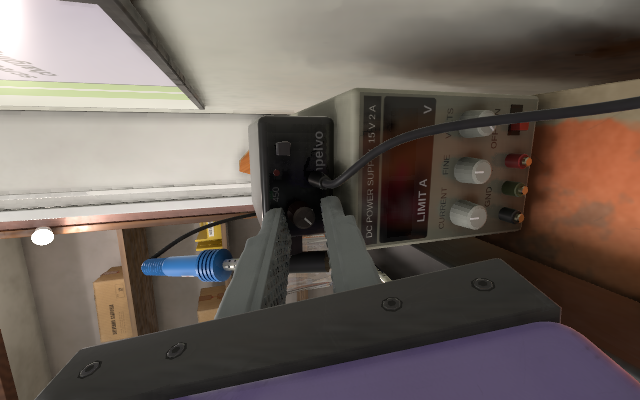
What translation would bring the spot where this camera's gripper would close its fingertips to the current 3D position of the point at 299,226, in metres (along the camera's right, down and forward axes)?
(-0.004, 0.004, -0.005)

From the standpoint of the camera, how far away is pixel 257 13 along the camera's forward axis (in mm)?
209

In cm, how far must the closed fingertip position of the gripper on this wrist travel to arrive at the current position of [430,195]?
8.2

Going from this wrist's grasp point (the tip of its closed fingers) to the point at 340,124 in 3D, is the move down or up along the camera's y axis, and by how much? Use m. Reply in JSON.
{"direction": "up", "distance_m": 0.060}

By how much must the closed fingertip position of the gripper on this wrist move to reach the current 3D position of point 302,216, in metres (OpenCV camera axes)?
(-0.002, -0.003, -0.006)

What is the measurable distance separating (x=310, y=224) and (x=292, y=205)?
18 mm

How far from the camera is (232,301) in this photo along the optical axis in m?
0.098

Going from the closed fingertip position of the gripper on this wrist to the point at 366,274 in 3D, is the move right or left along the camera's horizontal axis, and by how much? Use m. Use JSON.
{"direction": "right", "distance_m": 0.024}

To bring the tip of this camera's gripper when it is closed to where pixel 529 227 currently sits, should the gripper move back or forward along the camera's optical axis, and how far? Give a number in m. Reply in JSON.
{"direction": "forward", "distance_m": 0.036}

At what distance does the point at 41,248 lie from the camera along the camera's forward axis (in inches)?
58.34

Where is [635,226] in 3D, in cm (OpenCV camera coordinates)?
(17.5, 1.5, 16.3)

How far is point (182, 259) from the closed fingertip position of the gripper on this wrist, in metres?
0.117

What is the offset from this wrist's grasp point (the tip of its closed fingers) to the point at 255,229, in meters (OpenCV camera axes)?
(-0.384, 0.167, 1.597)

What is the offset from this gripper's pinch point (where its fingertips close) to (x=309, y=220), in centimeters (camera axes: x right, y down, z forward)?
(0.3, 0.0, -0.4)

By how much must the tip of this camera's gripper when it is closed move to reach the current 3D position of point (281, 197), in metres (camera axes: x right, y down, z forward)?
(-0.016, -0.014, 0.003)

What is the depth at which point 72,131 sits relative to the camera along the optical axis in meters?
0.857

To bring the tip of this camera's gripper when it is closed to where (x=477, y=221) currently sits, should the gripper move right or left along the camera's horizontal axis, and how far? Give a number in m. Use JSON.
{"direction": "right", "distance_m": 0.109}

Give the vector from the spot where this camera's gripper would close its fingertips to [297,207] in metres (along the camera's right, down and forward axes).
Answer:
(-0.005, -0.008, -0.004)

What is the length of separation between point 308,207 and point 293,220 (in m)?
0.012
